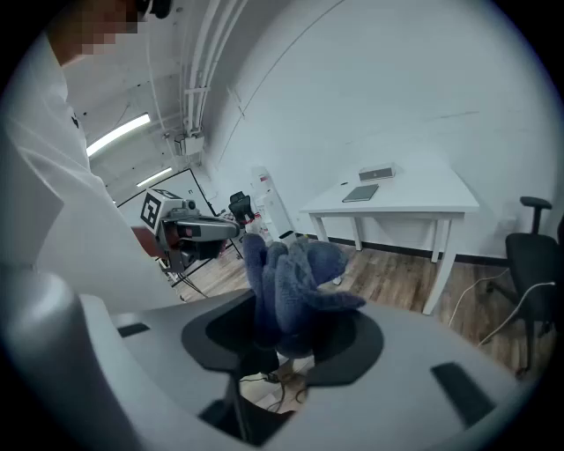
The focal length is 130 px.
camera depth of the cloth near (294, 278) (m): 0.08
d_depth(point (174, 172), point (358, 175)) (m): 2.90
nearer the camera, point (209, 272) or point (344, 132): point (344, 132)
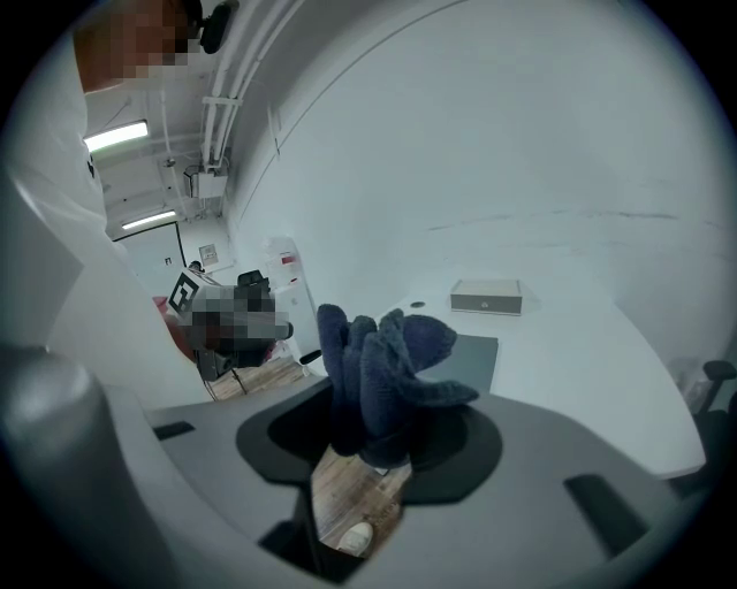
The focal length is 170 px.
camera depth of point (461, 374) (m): 0.32
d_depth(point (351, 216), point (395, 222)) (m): 0.18
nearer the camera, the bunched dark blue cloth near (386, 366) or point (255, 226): bunched dark blue cloth near (386, 366)
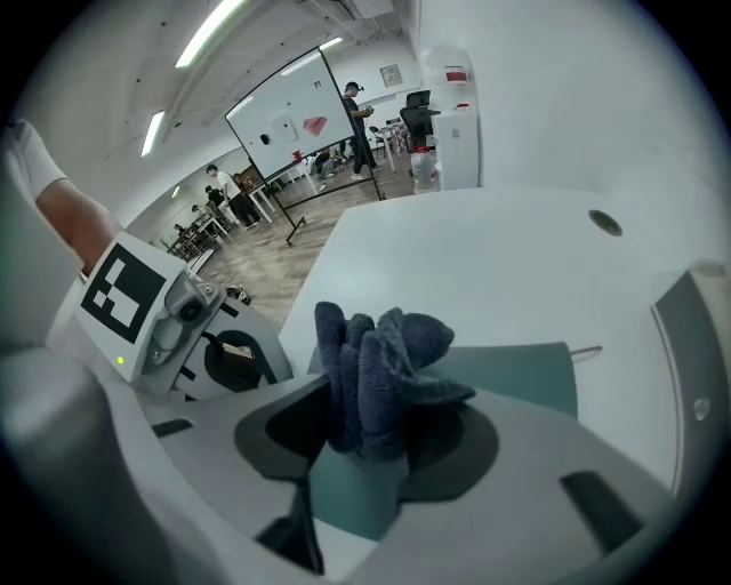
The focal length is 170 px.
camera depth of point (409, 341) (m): 0.10
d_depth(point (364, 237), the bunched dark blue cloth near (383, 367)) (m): 0.20
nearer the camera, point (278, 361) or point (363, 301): point (278, 361)
